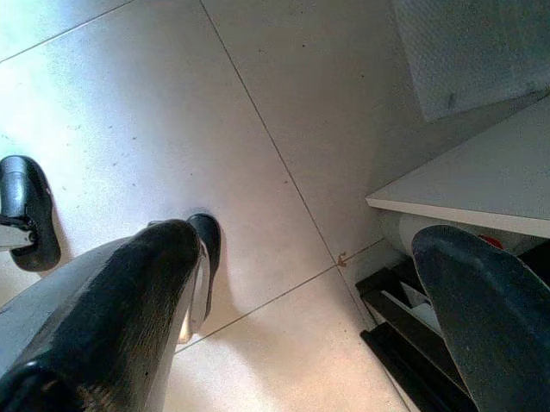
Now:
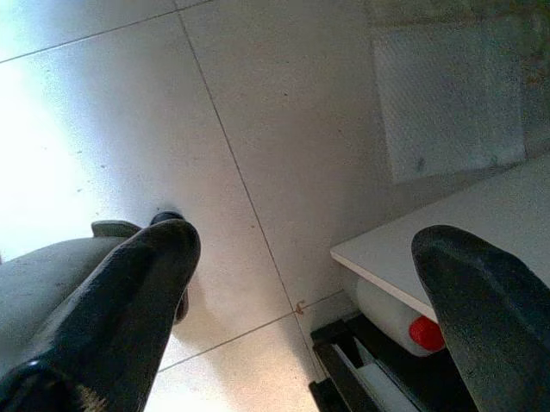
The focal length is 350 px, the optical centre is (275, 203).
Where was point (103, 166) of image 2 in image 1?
[134, 138]
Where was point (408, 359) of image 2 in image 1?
hidden
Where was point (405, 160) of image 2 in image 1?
[434, 97]
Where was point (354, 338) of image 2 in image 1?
[401, 283]
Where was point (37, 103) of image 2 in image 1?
[66, 84]
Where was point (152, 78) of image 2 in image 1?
[170, 44]
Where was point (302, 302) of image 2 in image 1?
[343, 254]
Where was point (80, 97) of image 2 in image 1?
[105, 73]
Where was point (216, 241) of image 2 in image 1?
[252, 201]
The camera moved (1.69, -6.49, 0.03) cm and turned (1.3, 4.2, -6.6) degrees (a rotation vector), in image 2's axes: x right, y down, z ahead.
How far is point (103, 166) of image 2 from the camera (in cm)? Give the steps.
In image 1: (134, 138)
Lens distortion: small
Without the rotation = (134, 138) rotated by (-1.3, -4.2, 6.6) degrees = (112, 127)
Disparity in y = 127 - 166 = -39 px
Pixels from centre = 127 - 203 = -76 px
Depth = (focal length * move down - pixels from centre * move ahead) / disparity = (350 * (-6.49) - (-76) * 0.03) / (-39) = (-2271.5 - (-2.28)) / (-39) = -2269.22 / (-39) = 58.2 cm
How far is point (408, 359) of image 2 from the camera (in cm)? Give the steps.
In image 1: hidden, so can't triangulate
Estimated depth: about 49.9 cm
